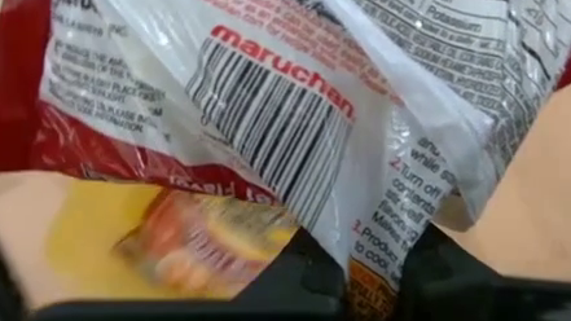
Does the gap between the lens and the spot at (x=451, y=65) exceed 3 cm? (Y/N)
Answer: Y
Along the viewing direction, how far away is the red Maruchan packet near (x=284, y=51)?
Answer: Around 7.3 cm.
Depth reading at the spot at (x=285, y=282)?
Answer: I'd estimate 6.2 cm.
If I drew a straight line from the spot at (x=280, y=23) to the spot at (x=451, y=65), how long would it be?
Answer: About 3.1 cm.
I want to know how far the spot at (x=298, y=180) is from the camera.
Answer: Approximately 7.5 cm.
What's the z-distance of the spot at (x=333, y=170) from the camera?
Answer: Its depth is about 7.4 cm.
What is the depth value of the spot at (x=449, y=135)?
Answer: Around 7.1 cm.
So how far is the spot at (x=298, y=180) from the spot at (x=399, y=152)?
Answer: I'd say 1.8 cm.
